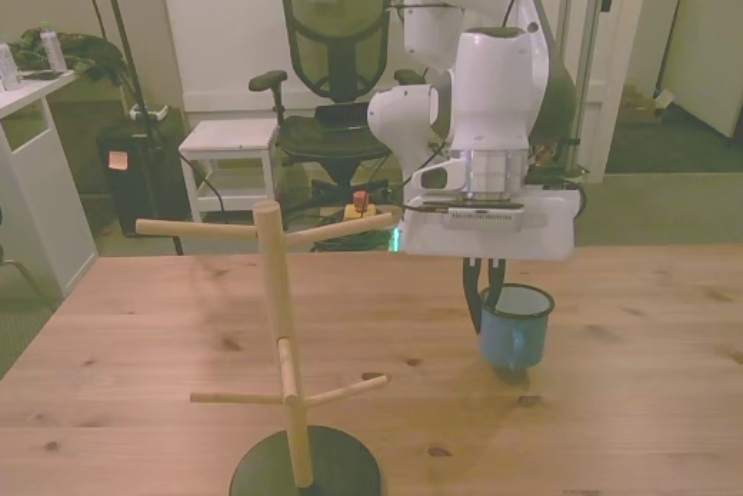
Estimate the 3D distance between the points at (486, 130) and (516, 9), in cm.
23.8
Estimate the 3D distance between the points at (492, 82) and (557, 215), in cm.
16.1
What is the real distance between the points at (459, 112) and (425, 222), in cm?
12.9
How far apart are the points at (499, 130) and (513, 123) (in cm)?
1.7
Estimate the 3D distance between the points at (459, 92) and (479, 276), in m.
0.21
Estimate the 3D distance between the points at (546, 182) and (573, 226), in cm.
5.8
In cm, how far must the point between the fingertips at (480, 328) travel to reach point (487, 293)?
5.0
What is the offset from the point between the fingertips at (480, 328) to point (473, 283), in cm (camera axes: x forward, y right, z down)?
-2.3, -1.4, -5.5
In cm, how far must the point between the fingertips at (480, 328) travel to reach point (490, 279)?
6.7
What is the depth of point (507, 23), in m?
0.75
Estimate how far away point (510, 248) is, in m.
0.65
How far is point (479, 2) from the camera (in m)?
0.76
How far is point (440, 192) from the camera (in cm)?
64.1
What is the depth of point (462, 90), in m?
0.61
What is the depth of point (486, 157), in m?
0.60
